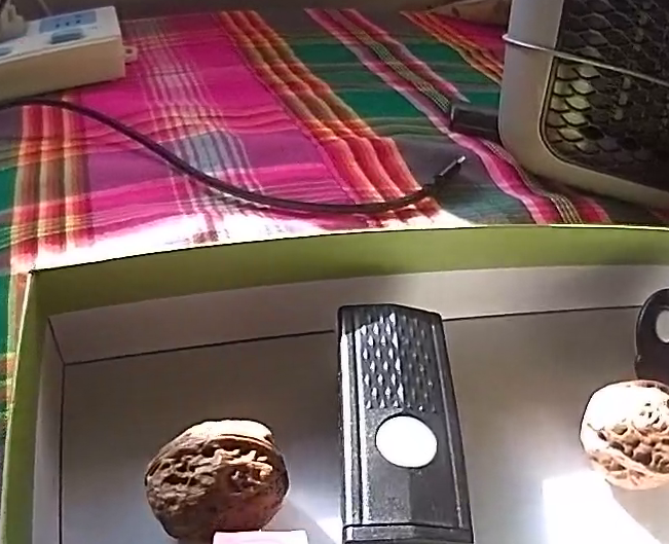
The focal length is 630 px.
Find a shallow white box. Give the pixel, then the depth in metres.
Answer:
[466, 243], 0.172 metres

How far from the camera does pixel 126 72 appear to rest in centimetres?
33.3

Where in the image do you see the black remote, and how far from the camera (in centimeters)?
(400,441), 12.8 centimeters

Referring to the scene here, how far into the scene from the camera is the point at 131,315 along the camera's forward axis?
0.517ft

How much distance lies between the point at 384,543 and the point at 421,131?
0.221m

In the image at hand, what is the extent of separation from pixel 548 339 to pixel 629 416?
2.00 inches

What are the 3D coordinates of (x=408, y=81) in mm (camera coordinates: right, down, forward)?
(43, -109, 348)

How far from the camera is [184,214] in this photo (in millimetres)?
219

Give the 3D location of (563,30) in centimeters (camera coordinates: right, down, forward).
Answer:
(9.0, -9.8, 22.5)

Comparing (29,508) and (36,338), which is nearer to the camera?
(29,508)

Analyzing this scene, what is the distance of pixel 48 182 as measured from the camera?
0.772ft

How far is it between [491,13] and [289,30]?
6.88 inches

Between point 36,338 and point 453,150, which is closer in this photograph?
point 36,338

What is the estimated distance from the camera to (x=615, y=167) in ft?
0.820

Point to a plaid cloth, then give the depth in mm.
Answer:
(258, 79), 330 mm

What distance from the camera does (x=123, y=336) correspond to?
0.161 metres

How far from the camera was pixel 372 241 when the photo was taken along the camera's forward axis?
16.5cm

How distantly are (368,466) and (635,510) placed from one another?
0.262 ft

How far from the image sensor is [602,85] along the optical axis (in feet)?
0.768

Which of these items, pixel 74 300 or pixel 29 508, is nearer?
pixel 29 508
